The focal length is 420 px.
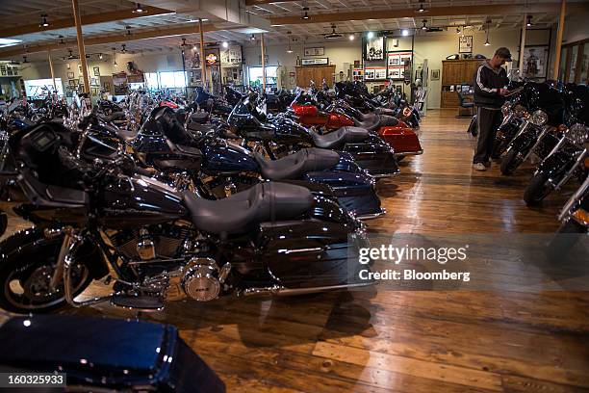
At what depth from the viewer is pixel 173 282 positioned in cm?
213

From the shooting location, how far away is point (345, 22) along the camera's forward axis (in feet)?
46.5

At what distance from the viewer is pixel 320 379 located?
191 cm

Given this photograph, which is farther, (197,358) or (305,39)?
(305,39)

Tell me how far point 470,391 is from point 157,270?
1613 mm

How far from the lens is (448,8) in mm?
11555

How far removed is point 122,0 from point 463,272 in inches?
401

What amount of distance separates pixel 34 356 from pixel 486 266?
9.19 ft

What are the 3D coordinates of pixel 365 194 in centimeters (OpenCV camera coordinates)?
(58, -2, 339)

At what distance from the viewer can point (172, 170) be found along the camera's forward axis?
3439mm

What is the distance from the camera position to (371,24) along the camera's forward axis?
15.2m

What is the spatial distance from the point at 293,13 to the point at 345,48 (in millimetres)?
6232

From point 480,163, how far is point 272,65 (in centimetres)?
1544

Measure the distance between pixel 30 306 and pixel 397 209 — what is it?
128 inches

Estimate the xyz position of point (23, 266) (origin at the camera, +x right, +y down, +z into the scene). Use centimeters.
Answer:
(-143, 37, 219)

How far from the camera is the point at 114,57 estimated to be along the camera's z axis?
848 inches

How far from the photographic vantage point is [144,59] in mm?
22078

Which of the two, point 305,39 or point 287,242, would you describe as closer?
point 287,242

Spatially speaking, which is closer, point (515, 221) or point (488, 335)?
point (488, 335)

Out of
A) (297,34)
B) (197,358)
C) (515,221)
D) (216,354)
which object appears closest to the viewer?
(197,358)

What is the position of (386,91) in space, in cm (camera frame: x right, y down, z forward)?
(252, -286, 1136)

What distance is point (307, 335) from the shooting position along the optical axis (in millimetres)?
2248

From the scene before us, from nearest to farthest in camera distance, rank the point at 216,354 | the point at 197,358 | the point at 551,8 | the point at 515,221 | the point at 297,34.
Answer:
1. the point at 197,358
2. the point at 216,354
3. the point at 515,221
4. the point at 551,8
5. the point at 297,34
